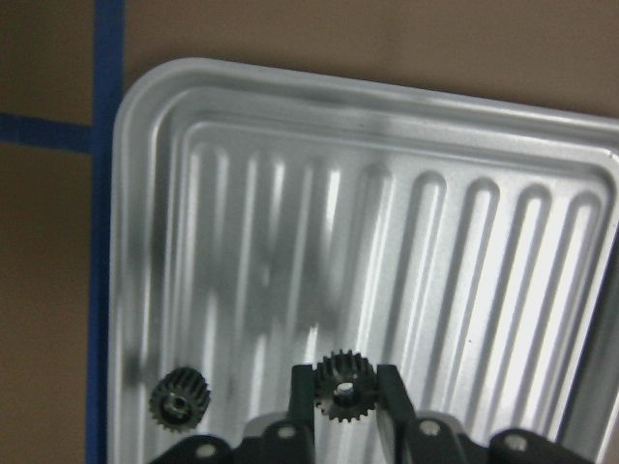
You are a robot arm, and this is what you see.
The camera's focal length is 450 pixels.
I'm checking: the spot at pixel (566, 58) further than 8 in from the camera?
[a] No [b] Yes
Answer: [a]
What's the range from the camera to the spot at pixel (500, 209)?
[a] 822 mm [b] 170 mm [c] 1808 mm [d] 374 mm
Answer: [b]
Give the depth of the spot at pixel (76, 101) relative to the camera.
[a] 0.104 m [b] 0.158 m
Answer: [b]
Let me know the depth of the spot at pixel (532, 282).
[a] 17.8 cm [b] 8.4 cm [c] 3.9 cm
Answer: [a]
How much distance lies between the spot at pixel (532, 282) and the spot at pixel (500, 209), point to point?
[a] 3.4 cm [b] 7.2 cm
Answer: [a]
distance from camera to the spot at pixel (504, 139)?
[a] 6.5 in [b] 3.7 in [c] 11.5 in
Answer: [a]
